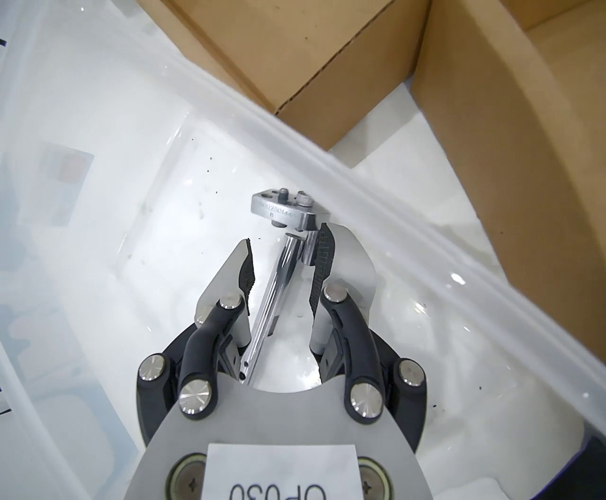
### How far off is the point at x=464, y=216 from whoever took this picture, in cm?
The depth is 11.2 cm.

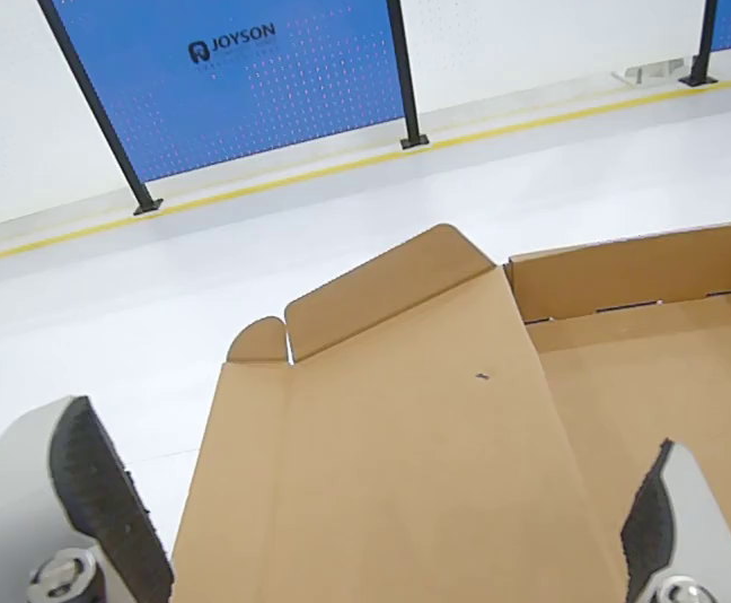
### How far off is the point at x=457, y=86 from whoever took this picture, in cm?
The depth is 285.0 cm.

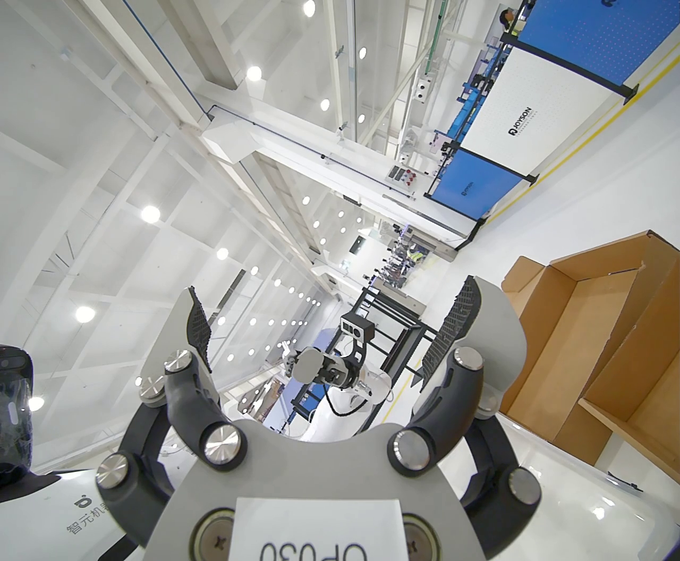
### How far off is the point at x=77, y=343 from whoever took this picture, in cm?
The depth is 327.9 cm.

